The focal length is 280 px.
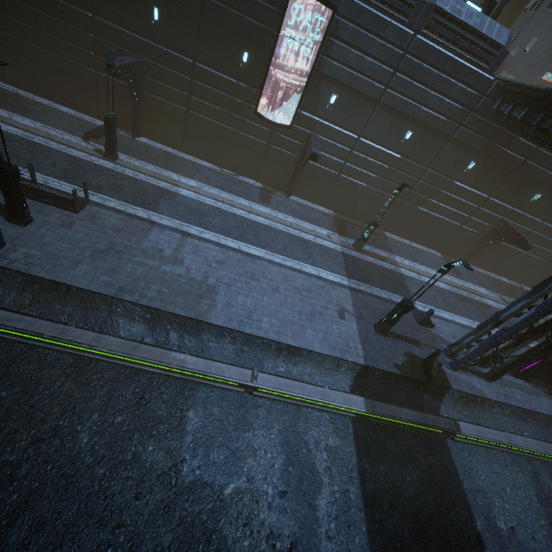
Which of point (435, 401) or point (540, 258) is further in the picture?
point (540, 258)

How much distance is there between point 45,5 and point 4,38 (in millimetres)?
3731

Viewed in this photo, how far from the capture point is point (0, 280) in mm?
10062

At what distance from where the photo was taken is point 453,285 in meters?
22.3

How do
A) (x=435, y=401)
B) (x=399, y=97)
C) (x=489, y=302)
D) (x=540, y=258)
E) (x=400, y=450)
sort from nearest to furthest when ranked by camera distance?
(x=400, y=450) < (x=435, y=401) < (x=399, y=97) < (x=489, y=302) < (x=540, y=258)

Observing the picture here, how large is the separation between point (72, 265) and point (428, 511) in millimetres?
16755

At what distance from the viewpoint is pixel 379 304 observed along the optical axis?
1681 cm

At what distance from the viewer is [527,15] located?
85.8 ft

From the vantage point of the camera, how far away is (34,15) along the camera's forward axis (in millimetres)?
16359

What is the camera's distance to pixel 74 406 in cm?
877

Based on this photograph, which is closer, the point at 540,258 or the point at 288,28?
the point at 288,28

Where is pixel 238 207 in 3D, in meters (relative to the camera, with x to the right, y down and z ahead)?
(-2.54, -4.63, 18.66)

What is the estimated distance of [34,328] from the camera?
9250 mm

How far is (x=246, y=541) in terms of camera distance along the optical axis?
26.4 ft

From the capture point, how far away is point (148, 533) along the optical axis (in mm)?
7445

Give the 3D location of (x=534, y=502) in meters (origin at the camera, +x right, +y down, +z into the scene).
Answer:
(11.60, 10.16, 12.39)

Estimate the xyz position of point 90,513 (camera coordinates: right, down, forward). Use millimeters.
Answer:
(-4904, 6299, 7316)

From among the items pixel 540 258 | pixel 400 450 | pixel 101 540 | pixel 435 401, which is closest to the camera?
pixel 101 540

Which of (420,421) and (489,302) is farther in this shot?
(489,302)

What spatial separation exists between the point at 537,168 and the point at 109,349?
2952 centimetres

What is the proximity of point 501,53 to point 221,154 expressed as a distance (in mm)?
18876

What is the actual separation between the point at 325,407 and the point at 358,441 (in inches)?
72.0

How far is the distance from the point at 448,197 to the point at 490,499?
19761 mm
